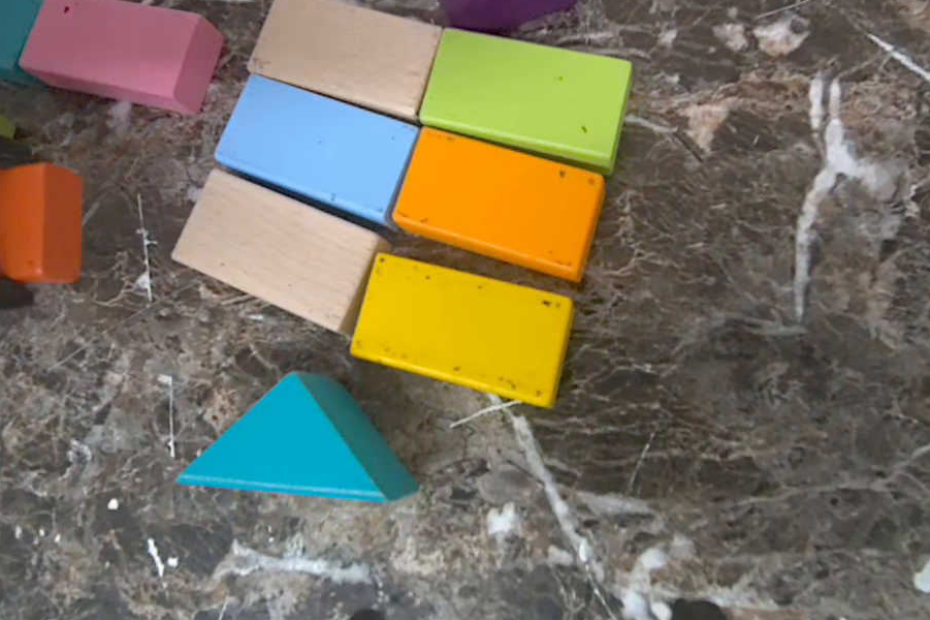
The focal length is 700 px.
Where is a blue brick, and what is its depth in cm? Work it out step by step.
Pixel: (315, 146)
Opposite edges: (298, 196), (333, 99)
Apparent span = √((333 − 298)² + (196 − 99)²) = 103 px
Actual span ≈ 3.0 cm
Distance = focal length × actual span / apparent span = 700 × 3.0 / 103 = 20.4 cm
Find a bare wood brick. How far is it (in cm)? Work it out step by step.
Pixel: (343, 51)
Opposite edges: (333, 97), (359, 7)
Apparent span = √((359 − 333)² + (97 − 7)²) = 94 px
Actual span ≈ 2.9 cm
Distance = focal length × actual span / apparent span = 700 × 2.9 / 94 = 21.6 cm
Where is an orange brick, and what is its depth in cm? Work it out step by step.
Pixel: (498, 214)
Opposite edges: (407, 175), (594, 230)
Apparent span = √((594 − 407)² + (230 − 175)²) = 195 px
Actual span ≈ 5.8 cm
Distance = focal length × actual span / apparent span = 700 × 5.8 / 195 = 20.8 cm
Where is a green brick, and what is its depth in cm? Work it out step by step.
Pixel: (525, 94)
Opposite edges: (431, 68), (622, 119)
Apparent span = √((622 − 431)² + (119 − 68)²) = 198 px
Actual span ≈ 6.0 cm
Distance = focal length × actual span / apparent span = 700 × 6.0 / 198 = 21.2 cm
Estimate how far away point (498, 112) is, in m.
0.208
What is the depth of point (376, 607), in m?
0.194
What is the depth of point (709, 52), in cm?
22.0
